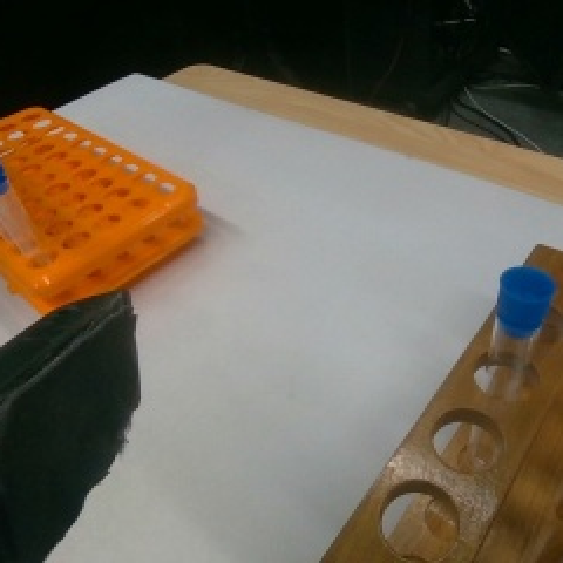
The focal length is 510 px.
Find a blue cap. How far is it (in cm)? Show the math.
Pixel: (528, 287)
Opposite edges: (521, 337), (529, 267)
Apparent size = √((529 − 521)² + (337 − 267)²) = 70 px
Actual size ≈ 2.2 cm
Depth = focal length × actual size ÷ apparent size = 510 × 2.2 ÷ 70 = 16.0 cm
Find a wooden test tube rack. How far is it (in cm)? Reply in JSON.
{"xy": [484, 524], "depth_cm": 14.5}
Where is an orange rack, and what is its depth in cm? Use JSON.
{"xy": [111, 205], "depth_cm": 34.4}
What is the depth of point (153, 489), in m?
0.25
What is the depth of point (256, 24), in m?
1.54
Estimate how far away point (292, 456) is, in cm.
25.5
